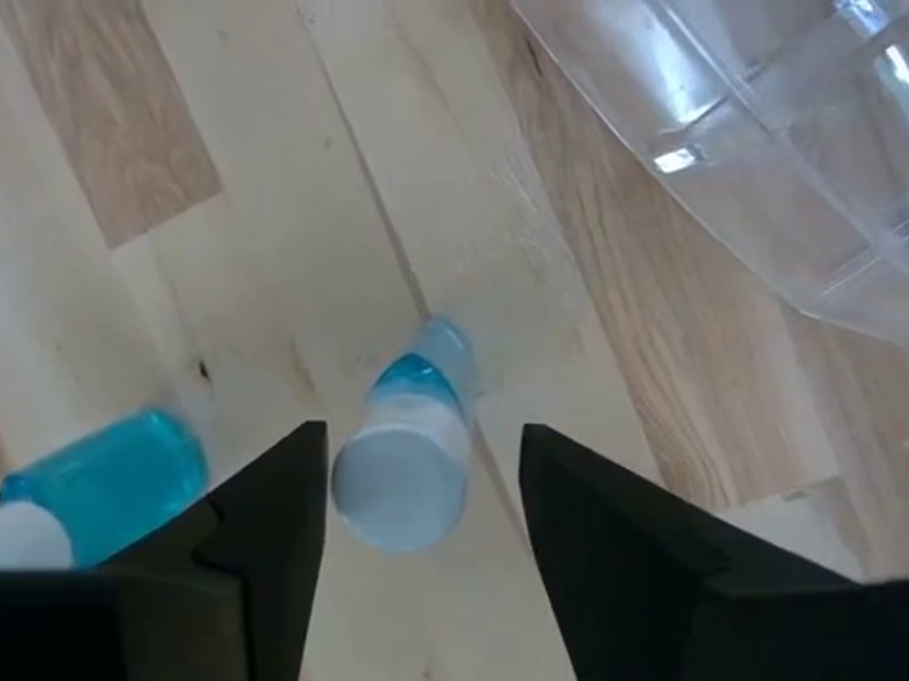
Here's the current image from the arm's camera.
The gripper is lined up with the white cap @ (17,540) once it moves 8.6 centimeters left and 3.1 centimeters down.
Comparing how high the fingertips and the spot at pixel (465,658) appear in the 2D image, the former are higher.
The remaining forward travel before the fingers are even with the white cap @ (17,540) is 1.3 centimeters.
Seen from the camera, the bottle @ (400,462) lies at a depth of 9.8 centimeters.
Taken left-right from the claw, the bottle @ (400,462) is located 0.5 centimeters left.
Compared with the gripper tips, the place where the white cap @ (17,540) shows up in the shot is lower.
